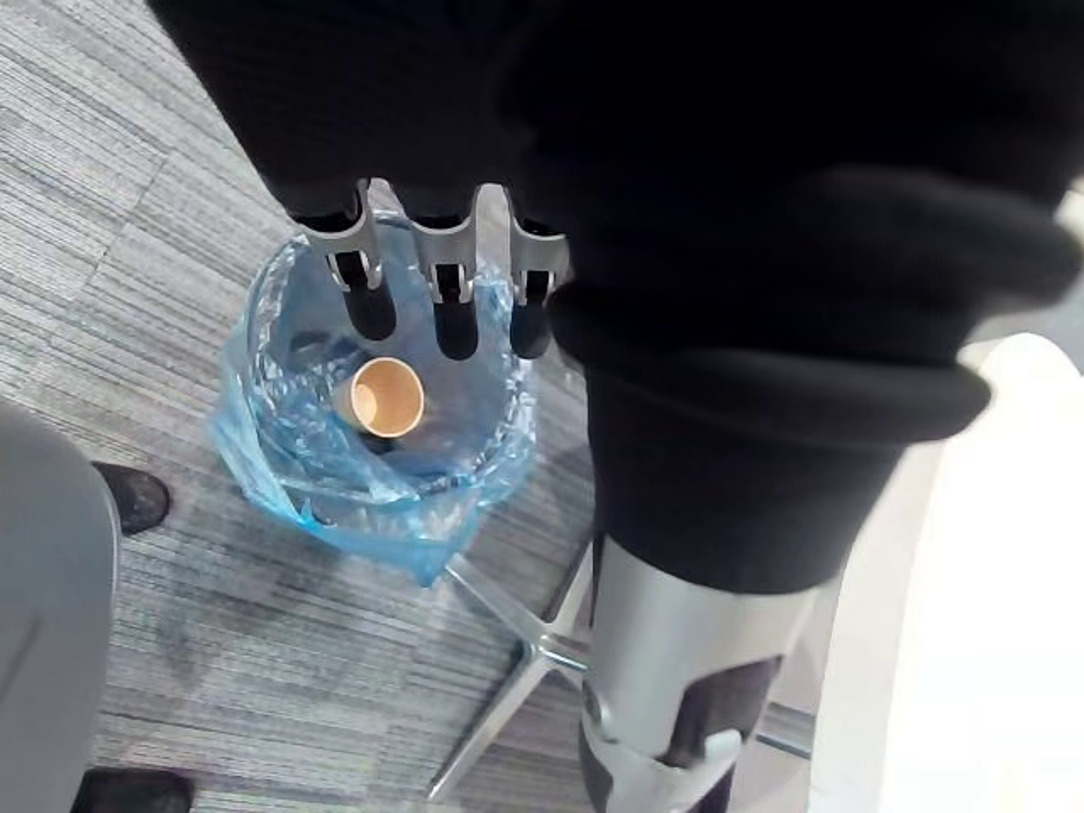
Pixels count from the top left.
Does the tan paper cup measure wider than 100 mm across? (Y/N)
N.

